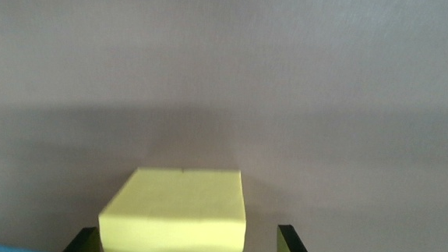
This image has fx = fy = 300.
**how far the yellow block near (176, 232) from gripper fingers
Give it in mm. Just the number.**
48

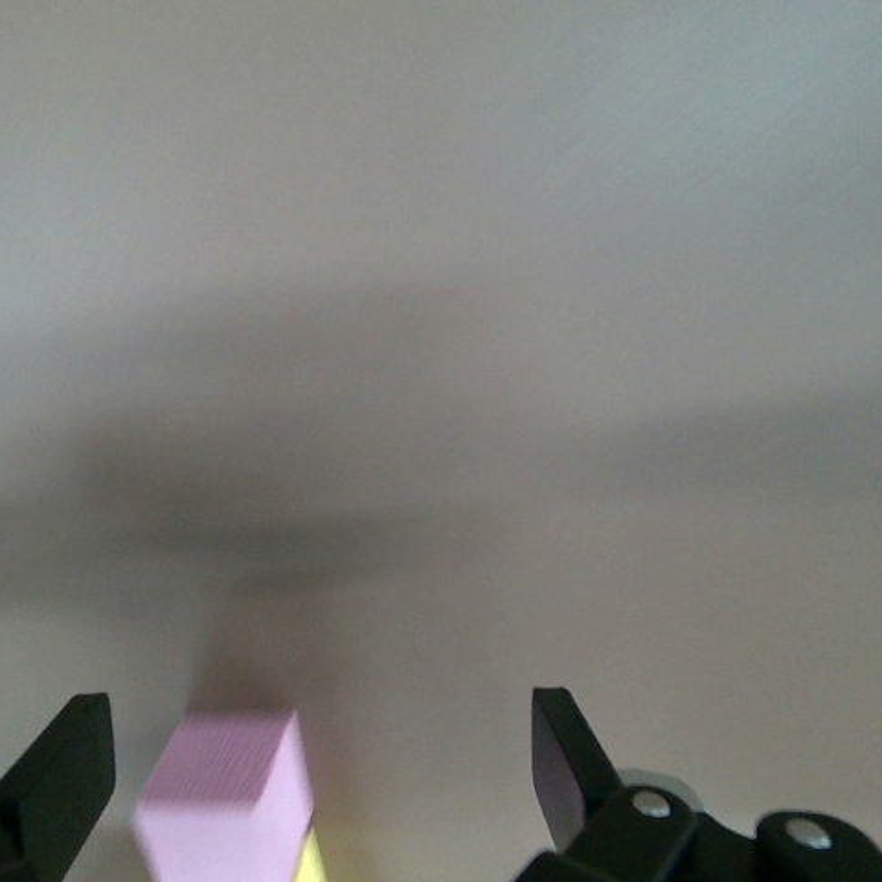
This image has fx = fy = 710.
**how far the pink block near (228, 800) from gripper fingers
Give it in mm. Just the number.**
164

